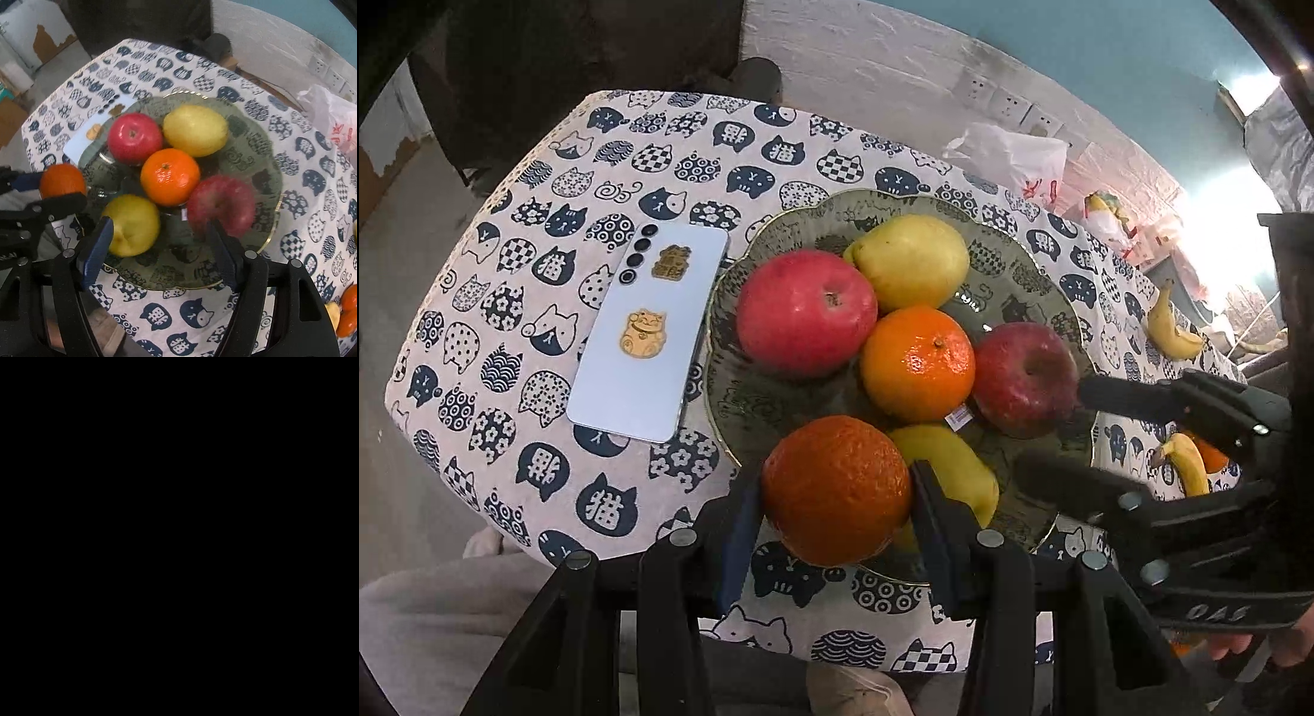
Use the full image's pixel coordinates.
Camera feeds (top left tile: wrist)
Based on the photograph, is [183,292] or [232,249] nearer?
[232,249]

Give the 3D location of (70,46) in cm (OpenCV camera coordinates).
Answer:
(-135.7, -176.3, 136.6)

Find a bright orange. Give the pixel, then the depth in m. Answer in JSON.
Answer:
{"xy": [170, 175], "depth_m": 0.169}

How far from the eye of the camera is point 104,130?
8.71 inches

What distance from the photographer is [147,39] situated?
1.563ft

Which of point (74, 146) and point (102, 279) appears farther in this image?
point (74, 146)

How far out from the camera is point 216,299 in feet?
0.500

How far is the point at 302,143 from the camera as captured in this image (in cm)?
20.7

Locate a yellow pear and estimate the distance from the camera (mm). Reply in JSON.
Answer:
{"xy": [195, 130], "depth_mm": 183}

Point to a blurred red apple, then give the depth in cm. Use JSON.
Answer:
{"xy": [221, 204], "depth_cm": 14.6}

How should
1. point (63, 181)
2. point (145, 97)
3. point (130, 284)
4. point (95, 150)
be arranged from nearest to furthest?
point (63, 181)
point (130, 284)
point (95, 150)
point (145, 97)

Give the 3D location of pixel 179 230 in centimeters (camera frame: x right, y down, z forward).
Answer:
(0.3, 6.3, 20.1)

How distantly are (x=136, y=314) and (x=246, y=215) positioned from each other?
0.170 meters

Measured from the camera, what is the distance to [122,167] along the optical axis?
24.3 centimetres

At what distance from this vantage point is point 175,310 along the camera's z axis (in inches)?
6.10

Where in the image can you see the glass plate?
(254,132)

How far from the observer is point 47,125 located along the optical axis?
0.288 m

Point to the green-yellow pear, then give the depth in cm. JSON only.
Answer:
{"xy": [133, 223], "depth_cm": 15.3}

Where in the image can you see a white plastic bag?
[331, 112]

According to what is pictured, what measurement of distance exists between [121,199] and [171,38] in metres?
0.719

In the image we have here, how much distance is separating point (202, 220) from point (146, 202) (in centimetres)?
6.2

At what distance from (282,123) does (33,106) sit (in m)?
1.743

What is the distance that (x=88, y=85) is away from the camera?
0.316 m
